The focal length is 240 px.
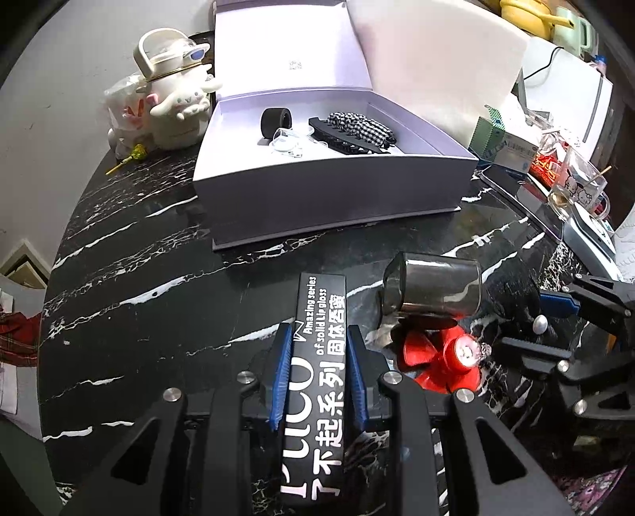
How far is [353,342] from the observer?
0.104 m

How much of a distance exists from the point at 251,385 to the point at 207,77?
349mm

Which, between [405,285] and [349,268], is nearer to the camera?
[405,285]

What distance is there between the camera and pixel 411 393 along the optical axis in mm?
68

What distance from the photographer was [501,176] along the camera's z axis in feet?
0.830

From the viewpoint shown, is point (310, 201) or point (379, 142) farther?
point (379, 142)

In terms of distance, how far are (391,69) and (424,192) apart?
0.780 feet

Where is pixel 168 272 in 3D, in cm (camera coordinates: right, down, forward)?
(-10.7, 0.2, 15.3)

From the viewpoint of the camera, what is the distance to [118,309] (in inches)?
5.21

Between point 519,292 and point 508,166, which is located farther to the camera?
point 508,166

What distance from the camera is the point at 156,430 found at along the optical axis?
0.051 m

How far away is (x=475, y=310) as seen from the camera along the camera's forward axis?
100mm

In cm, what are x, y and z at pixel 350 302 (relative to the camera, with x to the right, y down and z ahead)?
(2.0, 2.0, 14.4)

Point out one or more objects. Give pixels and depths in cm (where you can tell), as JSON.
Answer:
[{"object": "long black lip-gloss box", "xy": [324, 302], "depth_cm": 12.0}, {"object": "printed glass mug", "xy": [574, 186]}, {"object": "black marble table", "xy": [139, 278], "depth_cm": 14.9}]

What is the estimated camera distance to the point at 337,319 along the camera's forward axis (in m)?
0.115

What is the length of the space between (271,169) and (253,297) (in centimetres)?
7.7

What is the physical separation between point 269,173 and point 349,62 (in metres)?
0.294

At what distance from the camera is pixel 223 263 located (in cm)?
15.9
